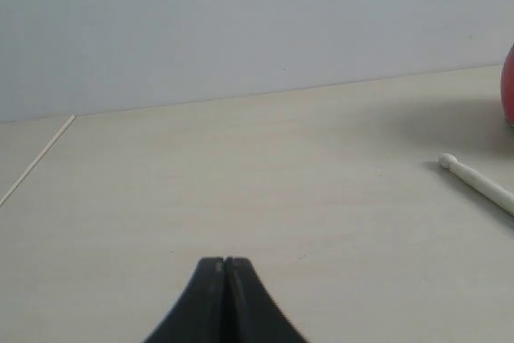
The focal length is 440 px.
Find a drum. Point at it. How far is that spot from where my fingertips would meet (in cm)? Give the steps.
Where the fingertips would meet: at (230, 290), depth: about 12.0 cm
Drum: at (509, 84), depth: about 45.8 cm
Ahead = object depth - fingertip depth = 45.8 - 12.0 = 33.8 cm
Right of the fingertips: about 28.9 cm
Down from the fingertips: about -12.2 cm
Total distance = sqrt(ahead^2 + right^2 + down^2) = sqrt(33.8^2 + 28.9^2 + (-12.2)^2) = 46.1 cm
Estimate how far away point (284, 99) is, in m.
0.645
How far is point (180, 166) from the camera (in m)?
0.536
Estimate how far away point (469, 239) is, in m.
0.364
